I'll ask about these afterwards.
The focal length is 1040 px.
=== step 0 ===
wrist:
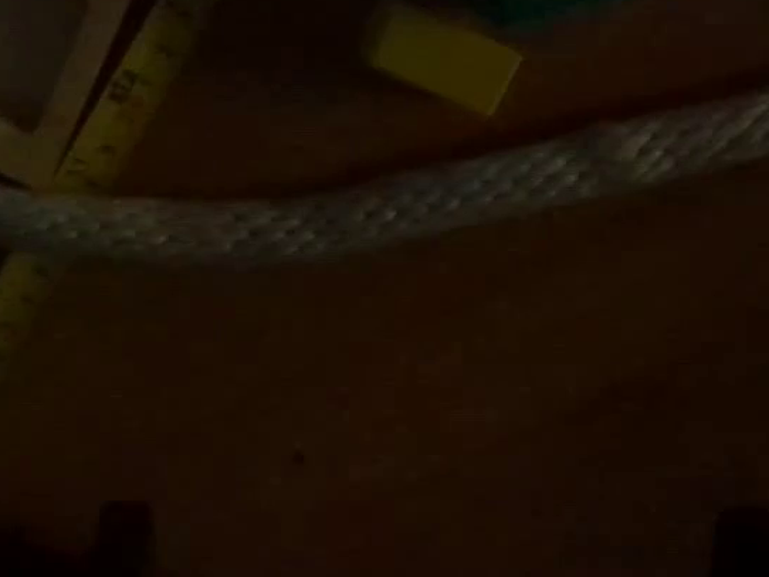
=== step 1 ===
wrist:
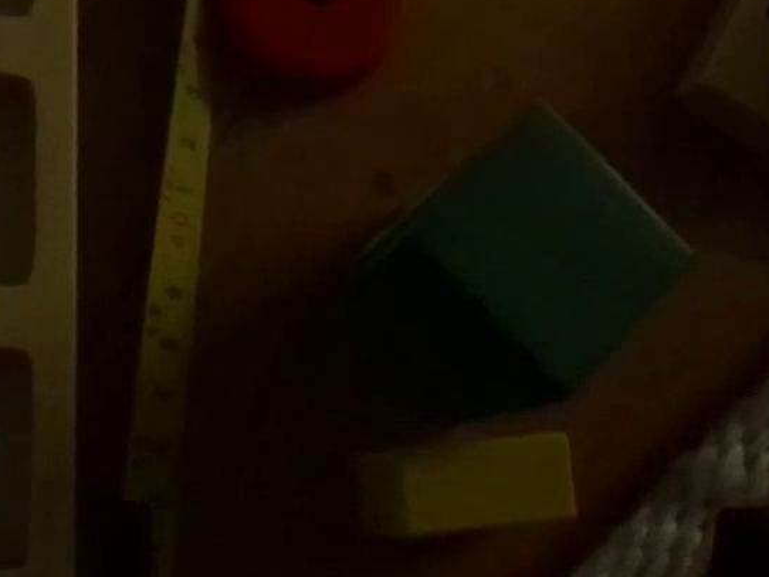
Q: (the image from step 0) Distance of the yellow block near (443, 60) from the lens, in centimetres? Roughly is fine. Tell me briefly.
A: The yellow block near (443, 60) lies at roughly 24 centimeters from the camera.
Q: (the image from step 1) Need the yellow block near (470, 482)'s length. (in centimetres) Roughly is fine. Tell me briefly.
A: The span of the yellow block near (470, 482) along its longest direction is 4 centimeters.
